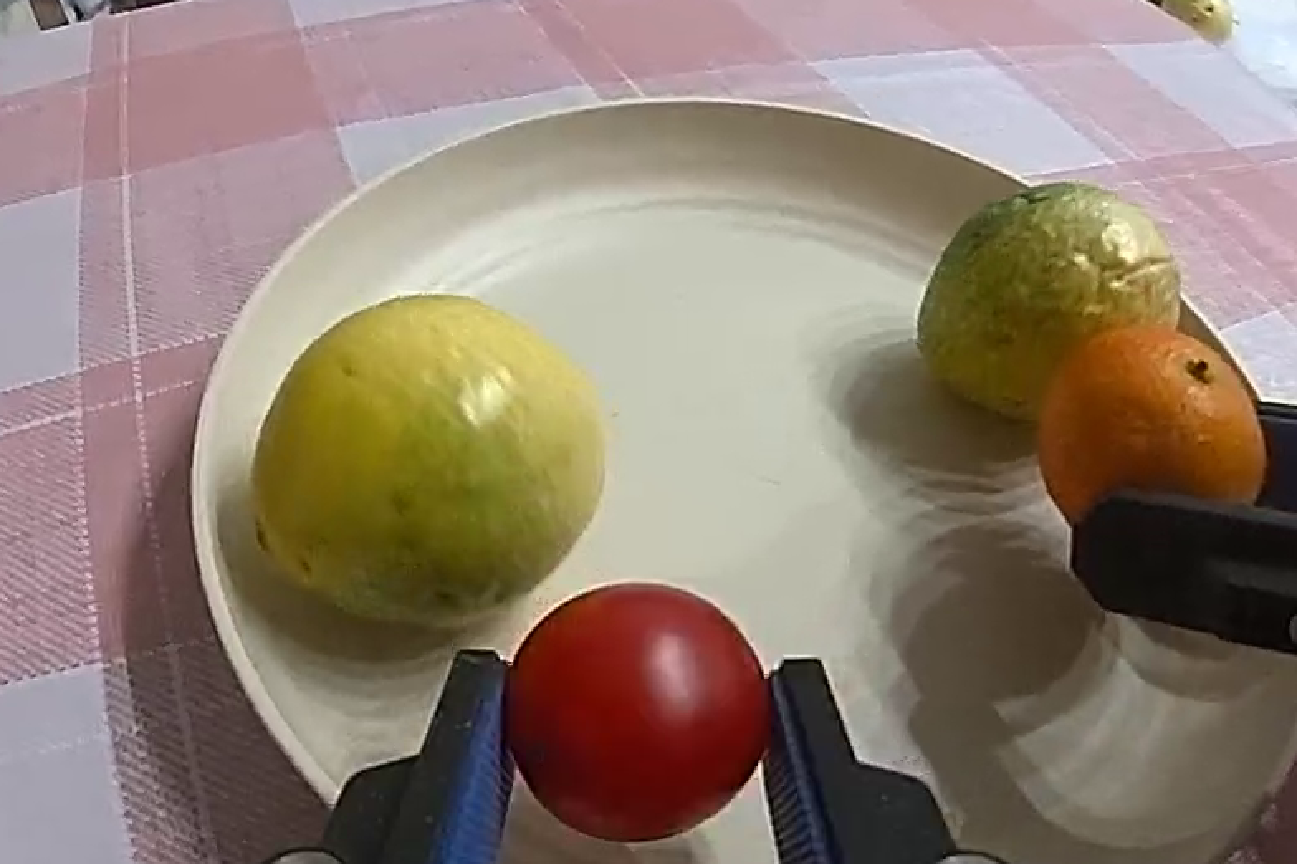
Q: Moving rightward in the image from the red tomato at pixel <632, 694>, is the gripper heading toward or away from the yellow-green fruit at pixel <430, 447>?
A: away from
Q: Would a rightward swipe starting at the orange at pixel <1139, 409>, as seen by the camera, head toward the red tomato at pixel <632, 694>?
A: no
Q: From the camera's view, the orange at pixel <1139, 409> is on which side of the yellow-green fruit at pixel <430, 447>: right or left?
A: right
